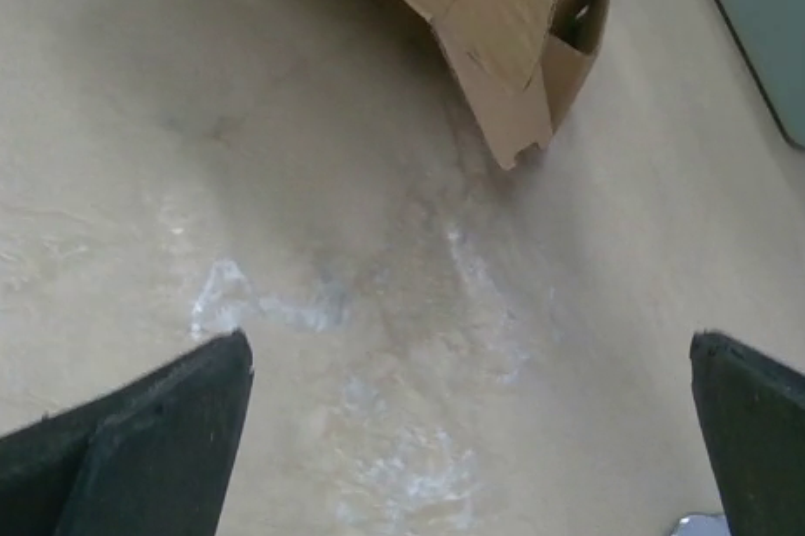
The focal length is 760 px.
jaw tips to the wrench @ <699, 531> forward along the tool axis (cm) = 2.4
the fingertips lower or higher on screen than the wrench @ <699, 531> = higher
